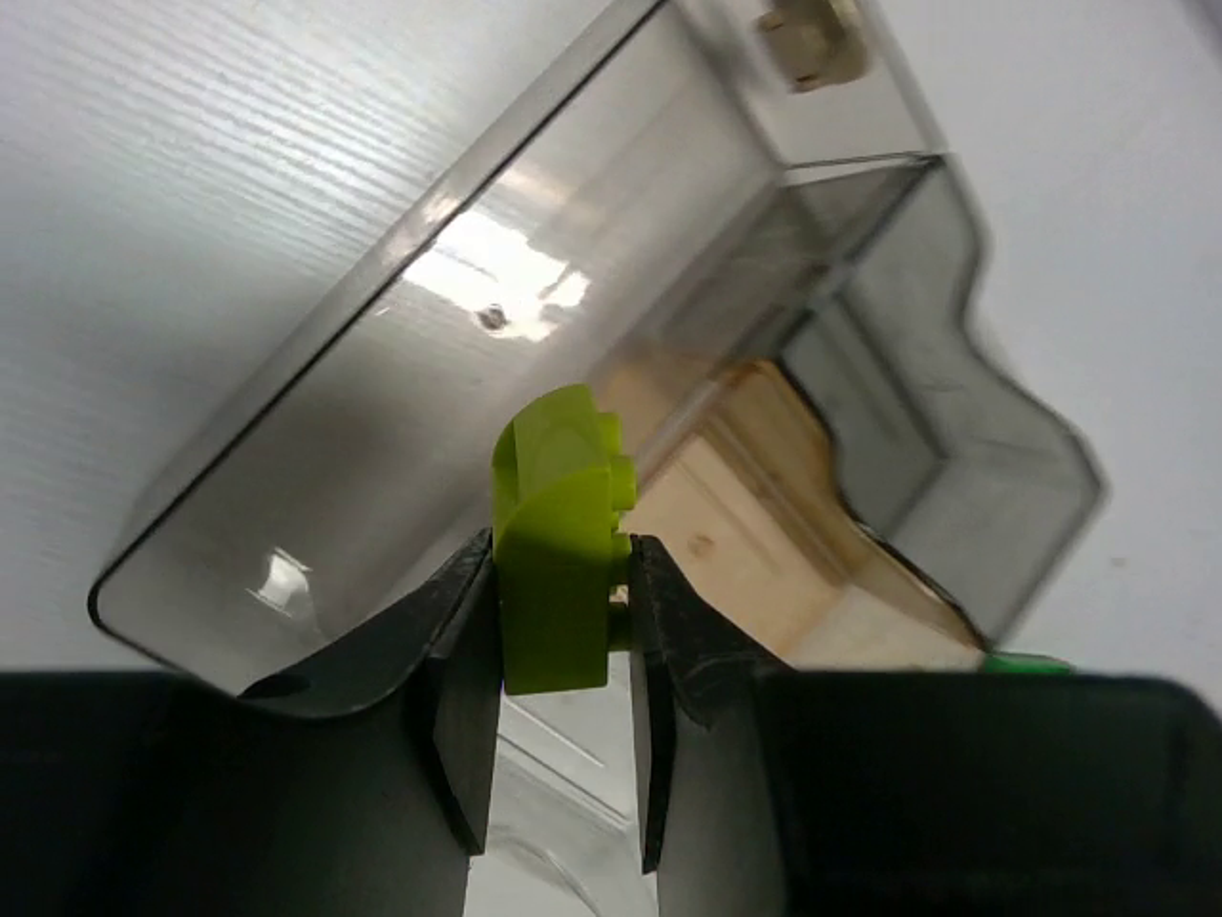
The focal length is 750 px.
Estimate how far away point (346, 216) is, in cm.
21.0
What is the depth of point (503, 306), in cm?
23.5
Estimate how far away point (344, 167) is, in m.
0.21
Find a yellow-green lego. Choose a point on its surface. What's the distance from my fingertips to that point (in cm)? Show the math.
Where the fingertips would meet: at (569, 550), depth ≈ 14.9 cm
Yellow-green lego: at (562, 476), depth ≈ 12.2 cm
Ahead = object depth − fingertip depth = 12.2 − 14.9 = -2.7 cm
Right of the fingertips ≈ 0.0 cm
Down from the fingertips ≈ -1.5 cm
Distance = √(ahead² + right² + down²) = √((-2.7)² + 0.0² + (-1.5)²) = 3.1 cm
